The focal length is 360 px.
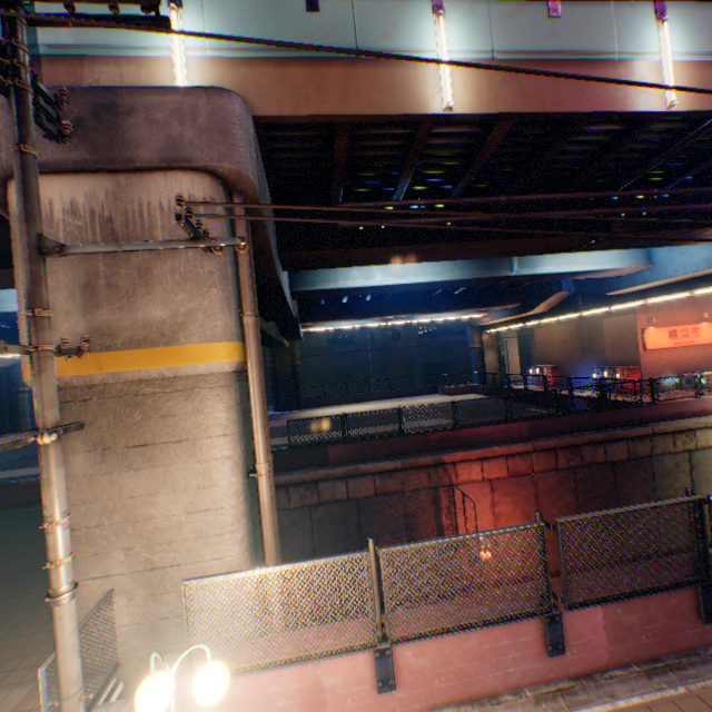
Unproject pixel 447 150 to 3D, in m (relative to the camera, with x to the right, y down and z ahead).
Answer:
(2.28, -5.09, 8.83)

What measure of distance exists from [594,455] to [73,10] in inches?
818

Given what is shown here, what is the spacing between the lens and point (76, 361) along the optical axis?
5.51 metres

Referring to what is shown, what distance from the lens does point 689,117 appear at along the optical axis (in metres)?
8.02

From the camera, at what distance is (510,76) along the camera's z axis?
732cm

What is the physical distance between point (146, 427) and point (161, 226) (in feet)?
10.6

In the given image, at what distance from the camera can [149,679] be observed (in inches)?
115

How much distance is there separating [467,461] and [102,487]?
45.0ft

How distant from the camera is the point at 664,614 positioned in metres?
5.03

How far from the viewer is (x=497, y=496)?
15.9m

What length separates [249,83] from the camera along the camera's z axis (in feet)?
21.9

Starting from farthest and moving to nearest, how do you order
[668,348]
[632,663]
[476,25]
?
[668,348]
[476,25]
[632,663]

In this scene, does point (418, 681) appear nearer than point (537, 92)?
Yes

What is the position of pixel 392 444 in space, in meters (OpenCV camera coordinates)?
(1.58, 3.85, 15.52)

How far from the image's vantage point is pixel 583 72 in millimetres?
7531

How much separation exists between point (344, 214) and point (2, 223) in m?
8.92

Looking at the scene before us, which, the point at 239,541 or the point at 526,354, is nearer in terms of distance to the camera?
the point at 239,541

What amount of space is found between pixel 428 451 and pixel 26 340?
547 inches

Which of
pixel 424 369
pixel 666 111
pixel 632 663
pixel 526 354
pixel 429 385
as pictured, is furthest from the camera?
pixel 526 354

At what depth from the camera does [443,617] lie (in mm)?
4812

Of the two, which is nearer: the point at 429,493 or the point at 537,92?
the point at 537,92

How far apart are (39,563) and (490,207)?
15823 millimetres

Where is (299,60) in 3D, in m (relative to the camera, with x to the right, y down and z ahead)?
(-1.07, -5.65, 6.80)
